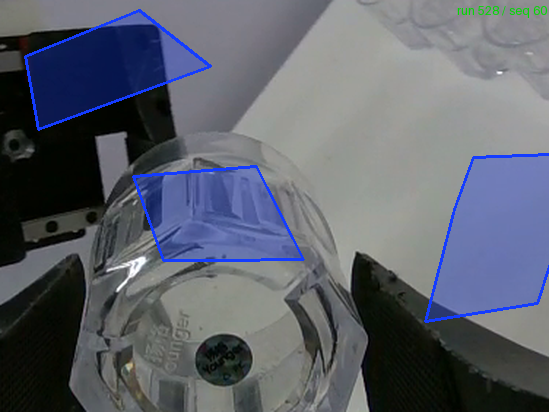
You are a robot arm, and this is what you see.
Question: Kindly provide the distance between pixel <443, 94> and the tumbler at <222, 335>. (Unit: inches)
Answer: 19.9 in

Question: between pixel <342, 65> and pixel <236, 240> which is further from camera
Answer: pixel <342, 65>

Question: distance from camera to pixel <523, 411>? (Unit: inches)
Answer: 2.6 in

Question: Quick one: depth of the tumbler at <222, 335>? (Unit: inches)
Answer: 5.1 in

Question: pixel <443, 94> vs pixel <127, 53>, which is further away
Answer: pixel <443, 94>

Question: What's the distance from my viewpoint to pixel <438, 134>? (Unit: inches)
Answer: 22.1 in

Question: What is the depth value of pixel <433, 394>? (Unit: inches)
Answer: 3.7 in

